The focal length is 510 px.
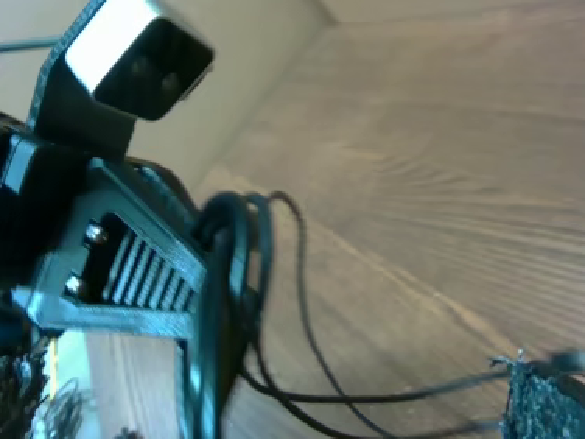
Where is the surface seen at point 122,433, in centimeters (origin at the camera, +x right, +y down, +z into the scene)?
(-22.5, 28.1, 66.7)

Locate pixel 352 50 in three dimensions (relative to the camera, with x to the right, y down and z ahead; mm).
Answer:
(108, -306, 907)

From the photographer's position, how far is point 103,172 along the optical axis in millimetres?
177

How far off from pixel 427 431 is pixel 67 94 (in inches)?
13.99

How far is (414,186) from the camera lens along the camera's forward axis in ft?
1.898

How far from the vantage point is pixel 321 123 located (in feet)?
2.689

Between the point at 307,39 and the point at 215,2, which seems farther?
the point at 307,39

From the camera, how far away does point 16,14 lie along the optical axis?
82.9 centimetres

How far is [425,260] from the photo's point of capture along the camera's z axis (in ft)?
1.648

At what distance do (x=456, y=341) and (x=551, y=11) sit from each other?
0.418 m

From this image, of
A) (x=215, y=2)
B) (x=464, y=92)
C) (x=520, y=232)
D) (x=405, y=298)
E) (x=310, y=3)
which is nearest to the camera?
(x=520, y=232)

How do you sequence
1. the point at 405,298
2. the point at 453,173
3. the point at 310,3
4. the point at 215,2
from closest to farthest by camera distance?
the point at 405,298 < the point at 453,173 < the point at 215,2 < the point at 310,3

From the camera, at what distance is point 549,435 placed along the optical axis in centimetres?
8.6

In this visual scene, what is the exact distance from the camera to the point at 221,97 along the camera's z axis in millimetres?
1023

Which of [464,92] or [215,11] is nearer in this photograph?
[464,92]

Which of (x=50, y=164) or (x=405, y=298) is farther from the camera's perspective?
(x=405, y=298)

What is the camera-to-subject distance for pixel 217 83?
100.4cm

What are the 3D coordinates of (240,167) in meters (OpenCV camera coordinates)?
(-0.098, -0.098, 0.941)

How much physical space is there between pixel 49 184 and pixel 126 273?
41 mm

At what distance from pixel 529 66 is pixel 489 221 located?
0.209 m

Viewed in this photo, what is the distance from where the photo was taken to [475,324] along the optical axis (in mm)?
426

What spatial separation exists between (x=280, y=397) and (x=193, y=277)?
1.244 feet

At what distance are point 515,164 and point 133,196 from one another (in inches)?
16.60
